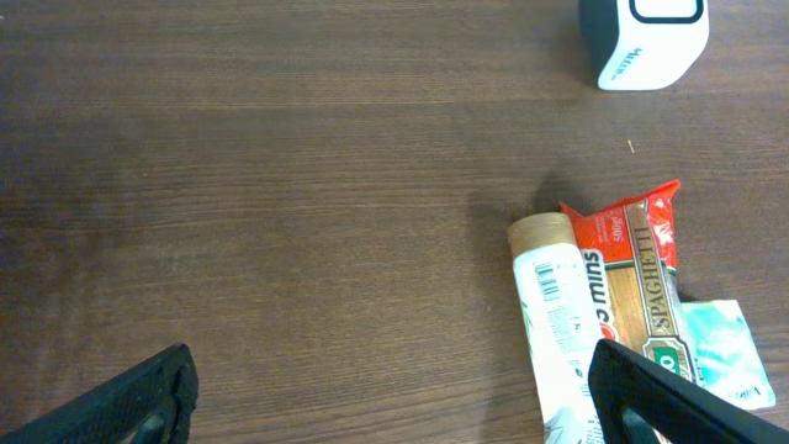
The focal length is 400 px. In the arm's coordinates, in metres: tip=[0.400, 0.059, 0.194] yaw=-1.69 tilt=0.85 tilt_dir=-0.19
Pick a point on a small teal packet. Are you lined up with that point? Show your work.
Small teal packet: pixel (735, 381)
Where the gripper would land if lowered vertically: (369, 379)
Gap right in the picture ~ 0.257 m
Gap up in the picture ~ -0.001 m
Picture right, in the arm's axes = (cos(yaw), sin(yaw)) = (cos(-1.69), sin(-1.69)) = (-0.119, -0.993)
Picture up, in the arm's axes = (-sin(yaw), cos(yaw)) = (0.993, -0.119)
Move = gap right * picture right + gap up * picture up = 0.257 * (-0.119, -0.993) + (-0.001) * (0.993, -0.119) = (-0.032, -0.255) m
Goal = tip + move = (0.400, 0.059) + (-0.032, -0.255) = (0.368, -0.196) m
Distance to move = sqrt((-0.032)**2 + (-0.255)**2) = 0.257 m
Lined up (within 0.02 m)? 0.257 >= 0.02, so no
